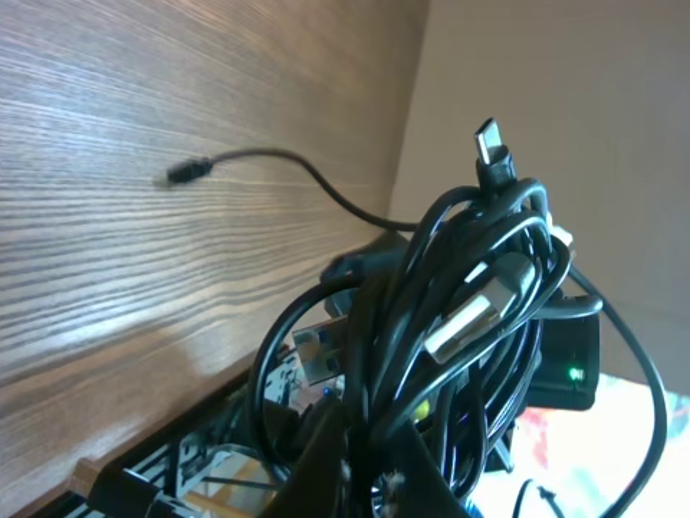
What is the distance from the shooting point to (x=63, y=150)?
0.282 metres

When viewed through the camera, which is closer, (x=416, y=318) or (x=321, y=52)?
(x=416, y=318)

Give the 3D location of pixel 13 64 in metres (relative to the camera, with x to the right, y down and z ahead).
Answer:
(-0.169, -0.099, 0.245)

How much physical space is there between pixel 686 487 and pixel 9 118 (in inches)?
104.17

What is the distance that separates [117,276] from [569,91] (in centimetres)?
80.6

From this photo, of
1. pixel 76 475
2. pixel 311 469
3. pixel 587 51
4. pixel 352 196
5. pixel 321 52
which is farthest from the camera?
pixel 587 51

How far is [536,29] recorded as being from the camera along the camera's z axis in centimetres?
82.7

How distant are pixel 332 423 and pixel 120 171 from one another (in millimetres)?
298

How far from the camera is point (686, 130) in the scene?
758 mm

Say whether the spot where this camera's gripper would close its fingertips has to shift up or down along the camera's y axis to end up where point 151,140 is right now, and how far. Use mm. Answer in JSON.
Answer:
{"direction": "up", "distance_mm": 119}

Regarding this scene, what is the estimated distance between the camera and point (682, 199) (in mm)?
772

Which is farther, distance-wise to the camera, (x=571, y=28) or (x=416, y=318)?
(x=571, y=28)

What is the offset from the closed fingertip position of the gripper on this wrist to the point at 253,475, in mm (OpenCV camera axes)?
(-102, 199, 410)

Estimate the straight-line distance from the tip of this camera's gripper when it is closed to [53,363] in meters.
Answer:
0.294

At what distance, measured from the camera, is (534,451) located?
2.288 meters

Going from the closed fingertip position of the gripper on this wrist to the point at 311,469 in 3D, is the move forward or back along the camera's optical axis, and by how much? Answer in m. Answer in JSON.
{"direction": "back", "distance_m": 0.030}

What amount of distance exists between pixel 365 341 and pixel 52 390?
1.001 feet

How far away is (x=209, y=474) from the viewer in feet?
1.601

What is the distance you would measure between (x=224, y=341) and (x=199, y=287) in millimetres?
91

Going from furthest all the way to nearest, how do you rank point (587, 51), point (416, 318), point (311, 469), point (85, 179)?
point (587, 51)
point (85, 179)
point (416, 318)
point (311, 469)

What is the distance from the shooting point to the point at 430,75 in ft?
2.969

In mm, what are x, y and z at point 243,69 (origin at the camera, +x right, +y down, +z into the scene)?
(-89, -167, 416)

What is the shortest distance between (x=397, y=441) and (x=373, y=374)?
0.019 meters

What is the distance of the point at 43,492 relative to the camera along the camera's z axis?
1.092 ft

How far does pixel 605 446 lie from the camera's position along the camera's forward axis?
7.064 feet

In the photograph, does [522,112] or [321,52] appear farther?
[522,112]

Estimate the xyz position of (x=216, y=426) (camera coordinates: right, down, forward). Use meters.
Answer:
(-0.129, 0.169, 0.475)
